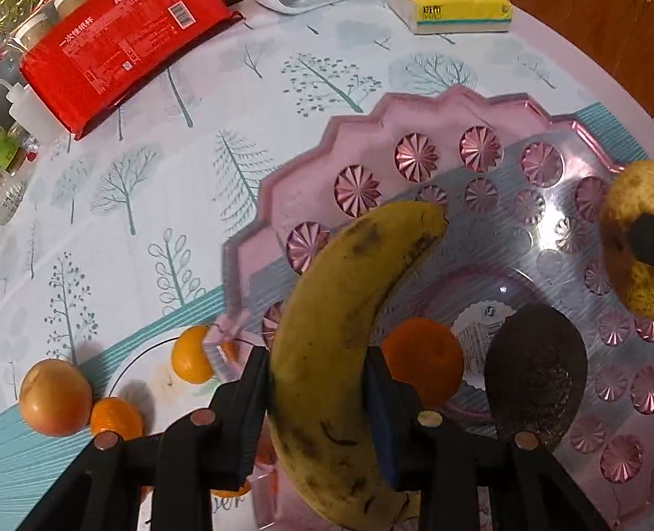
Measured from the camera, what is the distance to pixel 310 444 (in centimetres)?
8.8

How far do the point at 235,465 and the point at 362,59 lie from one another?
35.0cm

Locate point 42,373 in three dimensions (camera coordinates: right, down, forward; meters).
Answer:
(-0.202, 0.076, 0.158)

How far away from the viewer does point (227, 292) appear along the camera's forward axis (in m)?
0.139

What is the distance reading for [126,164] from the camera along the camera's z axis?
11.41 inches

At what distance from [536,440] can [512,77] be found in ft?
1.103

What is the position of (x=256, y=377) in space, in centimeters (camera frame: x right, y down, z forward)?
(-2.1, 3.4, 9.4)

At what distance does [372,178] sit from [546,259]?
4.88 inches

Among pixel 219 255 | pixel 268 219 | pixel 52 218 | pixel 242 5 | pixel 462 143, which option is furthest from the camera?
pixel 242 5

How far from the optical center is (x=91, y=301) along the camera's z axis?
0.232 metres

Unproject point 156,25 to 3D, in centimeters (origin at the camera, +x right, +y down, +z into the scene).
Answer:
(-21.7, -31.9, 30.0)

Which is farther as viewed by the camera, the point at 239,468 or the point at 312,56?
the point at 312,56

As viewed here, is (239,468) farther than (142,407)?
No

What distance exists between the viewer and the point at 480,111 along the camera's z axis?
0.167 metres

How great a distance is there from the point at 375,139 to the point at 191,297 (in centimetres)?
16.1

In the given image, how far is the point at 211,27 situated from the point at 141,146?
0.221m

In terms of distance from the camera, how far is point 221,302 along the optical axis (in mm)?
213

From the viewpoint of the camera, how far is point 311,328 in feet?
0.324

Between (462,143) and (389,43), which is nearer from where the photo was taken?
(462,143)

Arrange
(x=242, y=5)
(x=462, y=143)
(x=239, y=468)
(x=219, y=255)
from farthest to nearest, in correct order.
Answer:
(x=242, y=5), (x=219, y=255), (x=462, y=143), (x=239, y=468)

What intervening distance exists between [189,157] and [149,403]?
21.4cm

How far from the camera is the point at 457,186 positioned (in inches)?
7.35

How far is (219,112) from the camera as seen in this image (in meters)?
0.290
